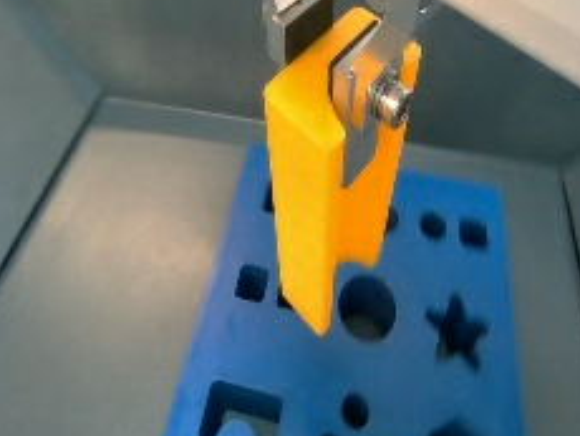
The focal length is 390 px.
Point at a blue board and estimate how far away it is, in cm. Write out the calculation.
Position in the image: (404, 422)
Edge pixels: (198, 330), (517, 383)
Span in the image = sqrt((517 - 198)**2 + (383 - 330)**2) = 323 px
Actual span ~ 22.4 cm
Depth = focal length * actual span / span in the image = 390 * 22.4 / 323 = 27.0 cm
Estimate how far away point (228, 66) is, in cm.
43.3
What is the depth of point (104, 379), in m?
0.32
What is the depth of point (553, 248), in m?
0.38
